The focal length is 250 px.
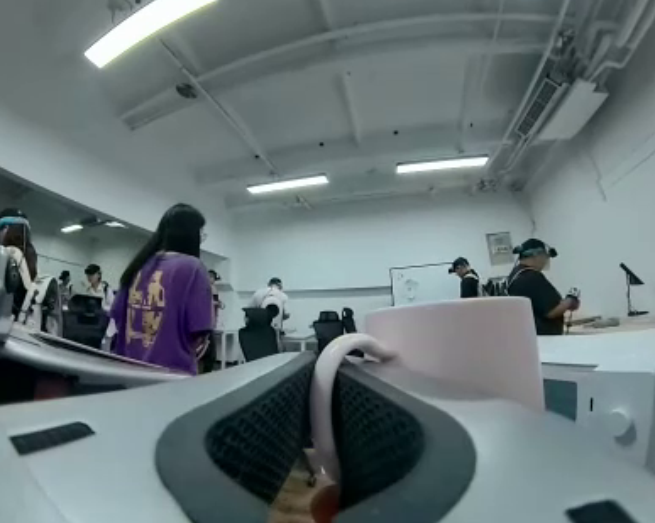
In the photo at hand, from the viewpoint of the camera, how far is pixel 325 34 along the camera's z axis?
1764 mm

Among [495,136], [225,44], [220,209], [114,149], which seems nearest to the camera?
[225,44]

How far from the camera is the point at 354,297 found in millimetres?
4423

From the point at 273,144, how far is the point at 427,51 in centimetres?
244.5

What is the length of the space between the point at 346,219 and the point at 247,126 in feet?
7.778

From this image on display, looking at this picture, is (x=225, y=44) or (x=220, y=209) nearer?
(x=225, y=44)

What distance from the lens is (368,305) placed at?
14.253 ft

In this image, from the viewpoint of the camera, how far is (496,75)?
6.936 ft

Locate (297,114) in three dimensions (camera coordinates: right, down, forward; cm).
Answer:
(-39.4, -186.8, 293.1)

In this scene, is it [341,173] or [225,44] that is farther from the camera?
[341,173]

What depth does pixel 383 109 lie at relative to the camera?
282.8 centimetres

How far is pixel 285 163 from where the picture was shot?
12.451ft

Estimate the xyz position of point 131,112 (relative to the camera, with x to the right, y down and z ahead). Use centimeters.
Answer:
(-244.6, -178.3, 239.0)

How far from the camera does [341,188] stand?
4.379m

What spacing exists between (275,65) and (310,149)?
5.118ft

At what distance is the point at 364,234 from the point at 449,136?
7.071ft

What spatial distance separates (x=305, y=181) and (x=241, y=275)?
2.607 m

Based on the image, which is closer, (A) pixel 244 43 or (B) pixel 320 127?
(A) pixel 244 43

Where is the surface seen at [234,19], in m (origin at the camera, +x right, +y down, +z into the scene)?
(-0.843, -2.125, 1.627)

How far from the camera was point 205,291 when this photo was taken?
100.4 cm

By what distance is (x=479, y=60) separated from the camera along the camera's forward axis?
197.3 cm

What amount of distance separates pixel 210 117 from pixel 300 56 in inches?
58.29

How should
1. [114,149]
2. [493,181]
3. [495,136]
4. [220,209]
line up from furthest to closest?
[220,209] → [493,181] → [495,136] → [114,149]
